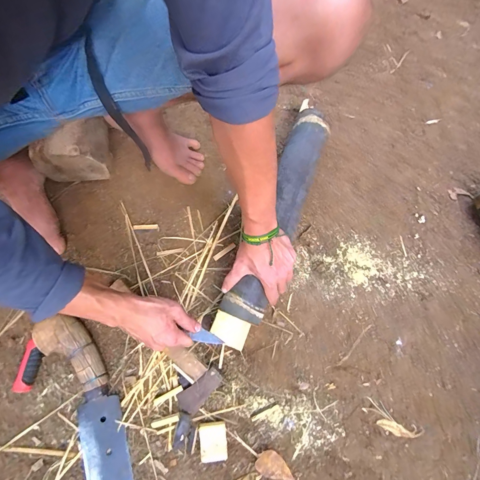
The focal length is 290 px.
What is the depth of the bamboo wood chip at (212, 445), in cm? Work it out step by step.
Edges: (212, 422), (212, 462)
Actual size ≈ 7.1 cm
Apparent size = 462 - 422 = 40 px
Depth = focal length * actual size / apparent size = 290 * 7.1 / 40 = 51.5 cm
